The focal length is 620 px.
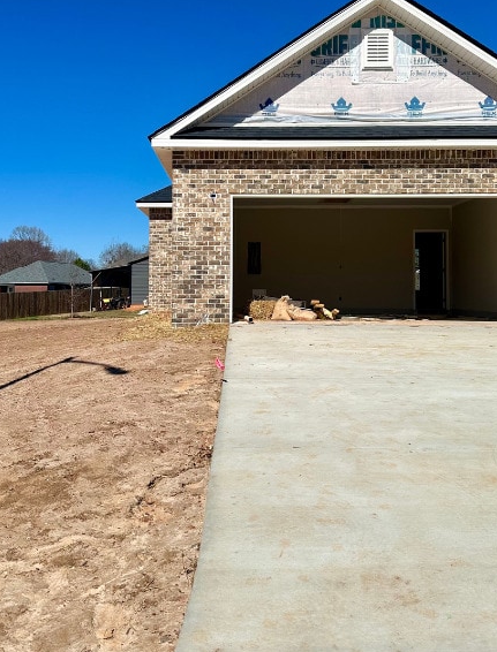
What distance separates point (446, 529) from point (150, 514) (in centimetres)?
173

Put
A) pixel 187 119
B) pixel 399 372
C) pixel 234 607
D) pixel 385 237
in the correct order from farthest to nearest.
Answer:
pixel 385 237 > pixel 187 119 > pixel 399 372 > pixel 234 607

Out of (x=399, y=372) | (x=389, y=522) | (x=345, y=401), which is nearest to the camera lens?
(x=389, y=522)

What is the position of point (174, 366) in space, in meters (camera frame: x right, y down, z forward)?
(-1.01, 0.54, 8.49)

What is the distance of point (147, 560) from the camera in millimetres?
3372

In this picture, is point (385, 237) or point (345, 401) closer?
point (345, 401)

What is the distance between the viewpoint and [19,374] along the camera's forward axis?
338 inches

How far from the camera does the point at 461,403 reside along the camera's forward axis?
6203mm

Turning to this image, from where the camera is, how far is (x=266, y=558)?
10.8 ft

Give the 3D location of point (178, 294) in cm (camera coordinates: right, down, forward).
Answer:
(-143, -66, 1254)

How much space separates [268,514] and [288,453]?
3.48 feet

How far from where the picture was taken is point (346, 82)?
12.8m

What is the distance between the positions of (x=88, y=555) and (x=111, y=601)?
492mm

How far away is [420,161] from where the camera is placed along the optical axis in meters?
12.4

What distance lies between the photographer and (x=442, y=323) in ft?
44.8

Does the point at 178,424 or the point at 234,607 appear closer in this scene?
the point at 234,607

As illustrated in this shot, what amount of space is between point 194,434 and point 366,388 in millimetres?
2291

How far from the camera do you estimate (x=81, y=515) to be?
3.94 m

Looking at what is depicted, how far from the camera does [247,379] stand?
7382 mm

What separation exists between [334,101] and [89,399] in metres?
8.96

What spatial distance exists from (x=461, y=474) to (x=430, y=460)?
0.29 metres

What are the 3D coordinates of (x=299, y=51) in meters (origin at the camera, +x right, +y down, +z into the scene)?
(1.07, -5.76, 12.46)
